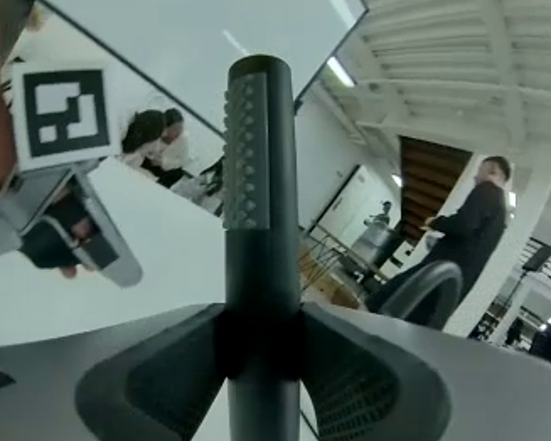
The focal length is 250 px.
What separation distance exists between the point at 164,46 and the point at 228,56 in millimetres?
227

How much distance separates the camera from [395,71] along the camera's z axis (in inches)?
111.69

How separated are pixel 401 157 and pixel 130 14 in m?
4.609

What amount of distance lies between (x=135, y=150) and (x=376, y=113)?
3.920m

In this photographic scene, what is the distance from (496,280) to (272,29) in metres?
2.816

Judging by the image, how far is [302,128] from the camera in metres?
4.420

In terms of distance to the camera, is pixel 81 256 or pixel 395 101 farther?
pixel 395 101

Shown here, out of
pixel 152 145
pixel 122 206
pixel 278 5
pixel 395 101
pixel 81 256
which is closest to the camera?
pixel 81 256

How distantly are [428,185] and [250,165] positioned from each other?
187.51 inches

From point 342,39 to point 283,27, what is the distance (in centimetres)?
31.1

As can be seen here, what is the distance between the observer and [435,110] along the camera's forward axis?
3.019 metres

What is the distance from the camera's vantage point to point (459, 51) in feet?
6.137

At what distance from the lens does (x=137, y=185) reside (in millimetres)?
682

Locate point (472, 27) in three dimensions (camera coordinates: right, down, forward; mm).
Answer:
(1774, -1604, 1522)

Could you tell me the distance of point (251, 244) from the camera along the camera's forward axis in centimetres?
9.4

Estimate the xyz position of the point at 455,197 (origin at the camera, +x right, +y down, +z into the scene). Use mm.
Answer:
(2254, -218, 2833)

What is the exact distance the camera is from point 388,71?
2934 mm

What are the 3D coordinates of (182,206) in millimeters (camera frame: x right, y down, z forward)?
(-312, -43, 830)

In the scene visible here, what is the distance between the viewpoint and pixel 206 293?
20.20 inches

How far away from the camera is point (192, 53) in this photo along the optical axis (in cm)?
71.5

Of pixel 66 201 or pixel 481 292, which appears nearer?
pixel 66 201

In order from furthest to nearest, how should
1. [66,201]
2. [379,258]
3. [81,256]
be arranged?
[379,258]
[81,256]
[66,201]

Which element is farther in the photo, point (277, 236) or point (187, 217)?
point (187, 217)
